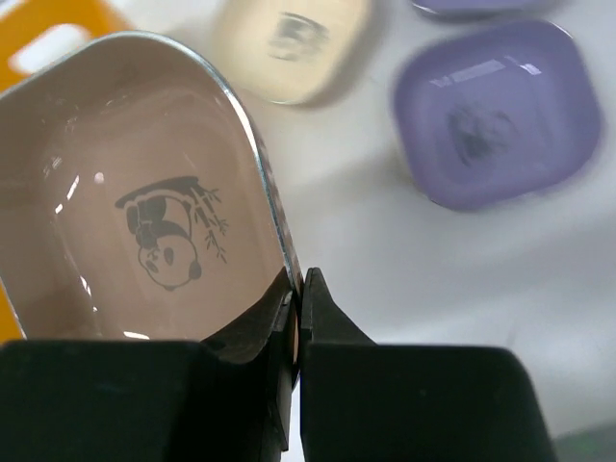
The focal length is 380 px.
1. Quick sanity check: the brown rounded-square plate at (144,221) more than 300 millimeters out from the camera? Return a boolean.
False
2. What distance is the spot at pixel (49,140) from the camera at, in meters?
0.178 meters, roughly.
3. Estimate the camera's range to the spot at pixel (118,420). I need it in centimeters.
Its depth is about 2.9 centimeters.
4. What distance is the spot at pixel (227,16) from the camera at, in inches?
Approximately 16.0 inches.
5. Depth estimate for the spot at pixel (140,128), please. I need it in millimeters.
Roughly 170 millimeters from the viewpoint.
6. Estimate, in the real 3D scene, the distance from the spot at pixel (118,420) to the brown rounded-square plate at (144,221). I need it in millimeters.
Approximately 164 millimeters.
